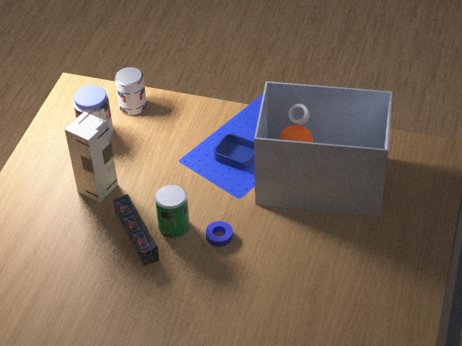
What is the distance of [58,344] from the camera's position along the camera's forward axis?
2.06m

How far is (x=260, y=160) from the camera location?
7.265 ft

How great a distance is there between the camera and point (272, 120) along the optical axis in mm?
2388

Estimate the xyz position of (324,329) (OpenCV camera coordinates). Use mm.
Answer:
(201, 336, 2069)

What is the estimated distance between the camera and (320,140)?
241.1 centimetres

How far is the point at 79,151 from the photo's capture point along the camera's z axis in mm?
2246

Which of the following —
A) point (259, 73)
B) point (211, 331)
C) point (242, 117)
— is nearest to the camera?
point (211, 331)

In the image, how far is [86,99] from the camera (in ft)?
7.91

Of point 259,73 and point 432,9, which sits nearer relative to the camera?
point 259,73

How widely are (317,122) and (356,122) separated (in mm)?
95

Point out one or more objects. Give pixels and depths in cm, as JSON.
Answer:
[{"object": "box", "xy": [92, 156], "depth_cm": 223.3}]

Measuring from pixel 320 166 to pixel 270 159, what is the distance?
0.376 ft

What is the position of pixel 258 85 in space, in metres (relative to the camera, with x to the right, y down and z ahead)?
(0.106, -0.335, 3.680)

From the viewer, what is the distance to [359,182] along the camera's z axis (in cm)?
221.5

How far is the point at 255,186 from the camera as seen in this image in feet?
7.48

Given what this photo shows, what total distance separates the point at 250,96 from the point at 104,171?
1.42 m

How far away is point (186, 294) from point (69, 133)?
459 millimetres

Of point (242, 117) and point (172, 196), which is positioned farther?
point (242, 117)
